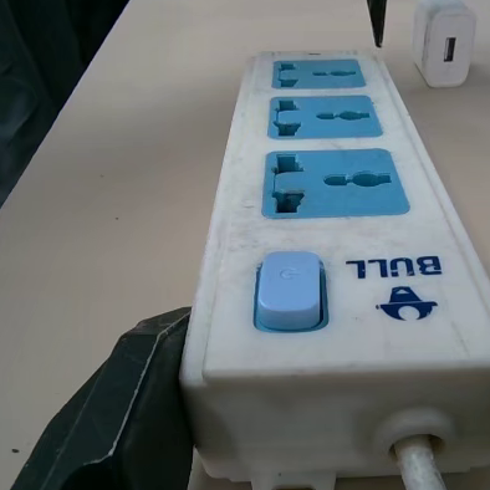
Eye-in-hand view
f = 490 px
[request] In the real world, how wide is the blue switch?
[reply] 1.1cm
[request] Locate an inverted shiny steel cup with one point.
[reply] no inverted shiny steel cup visible
